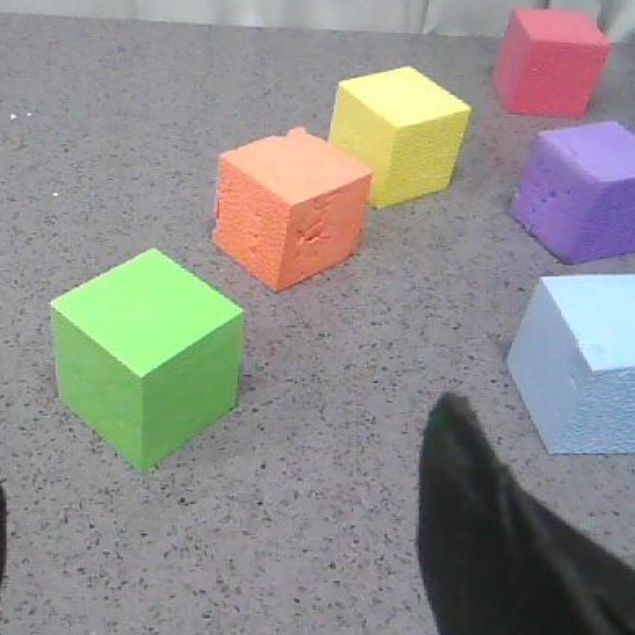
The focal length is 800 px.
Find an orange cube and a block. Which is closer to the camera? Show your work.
Orange cube: at (292, 192), depth ≈ 42.1 cm
Block: at (148, 337), depth ≈ 33.1 cm
Depths: 33.1 < 42.1
Closer to the camera: block
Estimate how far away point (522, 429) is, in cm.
38.9
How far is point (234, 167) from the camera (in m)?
0.436
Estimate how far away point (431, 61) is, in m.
0.690
